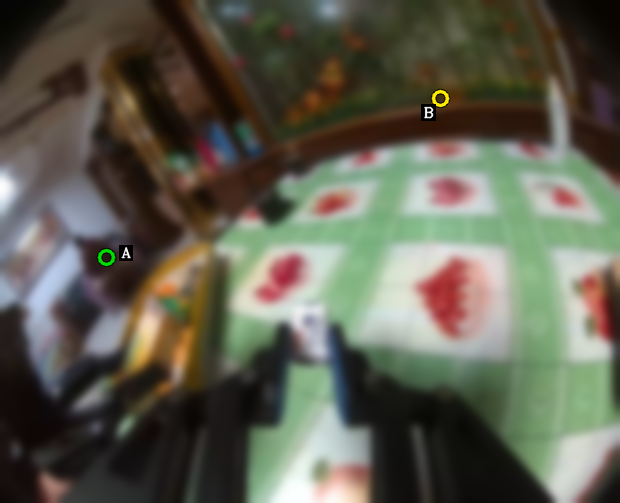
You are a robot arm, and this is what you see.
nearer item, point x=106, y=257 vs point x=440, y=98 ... point x=440, y=98
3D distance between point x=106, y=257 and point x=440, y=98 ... 351.0 centimeters
